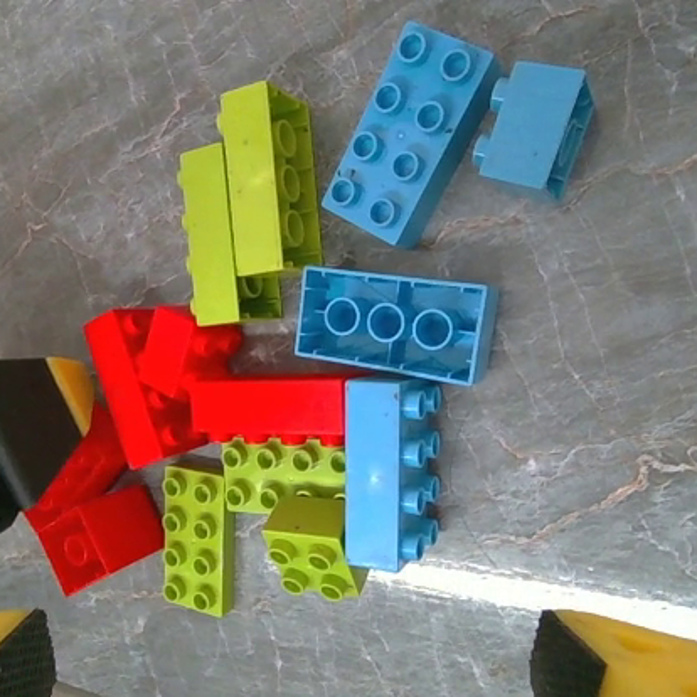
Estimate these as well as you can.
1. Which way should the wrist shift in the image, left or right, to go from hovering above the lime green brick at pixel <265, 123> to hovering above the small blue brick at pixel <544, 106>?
right
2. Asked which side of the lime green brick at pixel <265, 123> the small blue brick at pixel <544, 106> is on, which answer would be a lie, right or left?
left
